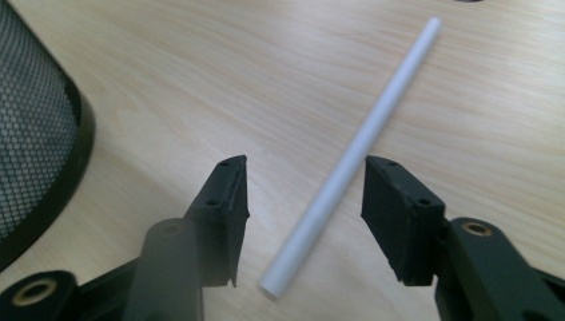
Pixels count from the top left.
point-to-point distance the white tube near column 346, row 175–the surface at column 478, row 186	7 cm
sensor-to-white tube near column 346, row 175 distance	17 cm
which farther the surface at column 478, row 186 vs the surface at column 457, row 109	the surface at column 457, row 109
